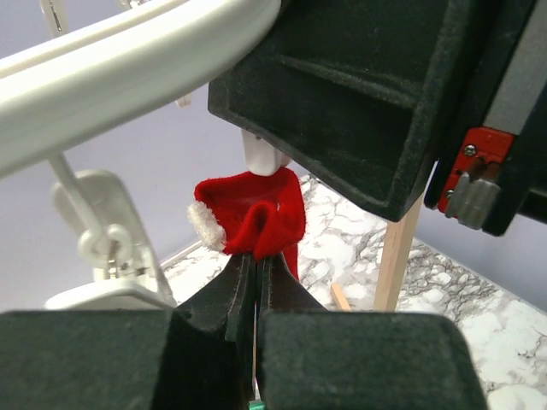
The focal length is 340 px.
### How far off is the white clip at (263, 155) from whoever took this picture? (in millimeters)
Around 124 mm.

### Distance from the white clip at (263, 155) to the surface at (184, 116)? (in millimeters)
About 463 mm, straight-line.

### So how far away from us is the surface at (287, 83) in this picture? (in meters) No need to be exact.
The camera is 0.09 m from the surface at (287, 83).

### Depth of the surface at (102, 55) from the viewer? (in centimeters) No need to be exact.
I'd estimate 6 cm.

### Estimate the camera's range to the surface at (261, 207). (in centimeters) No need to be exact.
Its depth is about 13 cm.

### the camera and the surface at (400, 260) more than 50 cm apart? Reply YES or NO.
NO

